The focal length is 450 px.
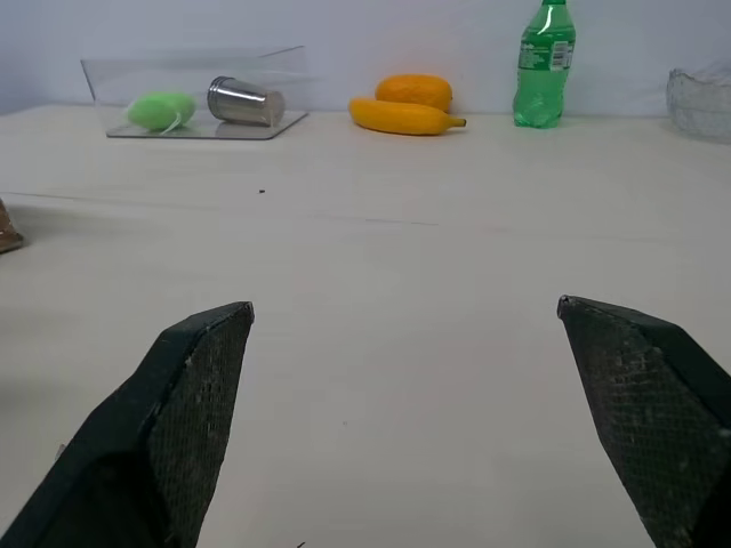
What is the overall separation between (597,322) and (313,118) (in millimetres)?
626

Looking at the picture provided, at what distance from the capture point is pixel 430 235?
1.025 feet

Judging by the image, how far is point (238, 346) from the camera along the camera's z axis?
9.4cm

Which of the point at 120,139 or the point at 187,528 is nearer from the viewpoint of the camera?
the point at 187,528

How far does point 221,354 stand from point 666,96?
654 millimetres

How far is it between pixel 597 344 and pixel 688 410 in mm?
25

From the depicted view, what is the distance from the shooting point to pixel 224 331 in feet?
0.278

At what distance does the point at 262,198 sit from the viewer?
1.269 feet

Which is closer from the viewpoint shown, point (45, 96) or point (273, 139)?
point (273, 139)

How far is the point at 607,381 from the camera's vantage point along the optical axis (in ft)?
0.274

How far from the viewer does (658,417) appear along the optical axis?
6.9 cm

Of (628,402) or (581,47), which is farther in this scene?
(581,47)

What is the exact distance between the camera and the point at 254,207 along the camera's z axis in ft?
1.210

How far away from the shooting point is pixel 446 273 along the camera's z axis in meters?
0.266

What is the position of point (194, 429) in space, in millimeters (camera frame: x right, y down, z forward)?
(-26, 24, 70)

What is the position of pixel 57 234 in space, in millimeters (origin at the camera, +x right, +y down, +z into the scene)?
(-227, -32, 336)

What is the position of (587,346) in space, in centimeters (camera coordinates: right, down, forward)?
(4.7, 1.4, 9.2)

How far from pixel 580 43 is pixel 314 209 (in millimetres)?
471

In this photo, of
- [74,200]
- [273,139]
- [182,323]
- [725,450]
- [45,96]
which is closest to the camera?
[725,450]

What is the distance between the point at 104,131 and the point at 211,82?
168 mm

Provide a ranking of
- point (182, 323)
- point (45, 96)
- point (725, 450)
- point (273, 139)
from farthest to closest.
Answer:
1. point (45, 96)
2. point (273, 139)
3. point (182, 323)
4. point (725, 450)

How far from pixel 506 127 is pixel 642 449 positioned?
1.891 ft

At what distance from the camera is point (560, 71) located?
1.753 ft
